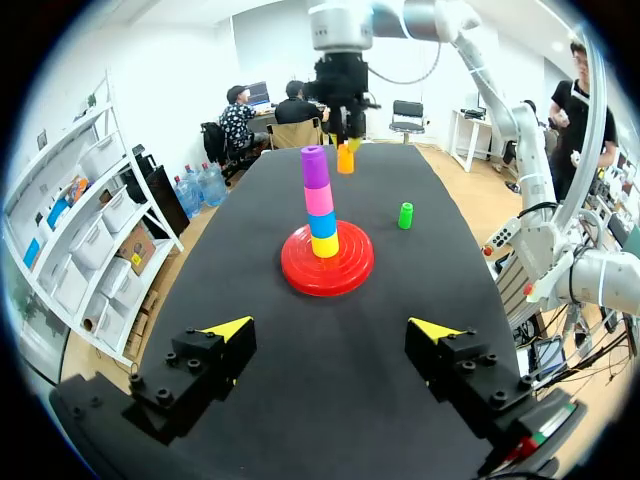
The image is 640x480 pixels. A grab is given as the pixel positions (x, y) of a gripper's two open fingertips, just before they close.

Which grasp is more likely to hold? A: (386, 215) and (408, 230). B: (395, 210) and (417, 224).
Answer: B

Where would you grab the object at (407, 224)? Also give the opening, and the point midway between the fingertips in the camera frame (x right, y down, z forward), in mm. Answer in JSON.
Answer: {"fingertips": [[394, 215], [415, 220]], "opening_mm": 45, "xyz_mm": [160, -56, 428]}

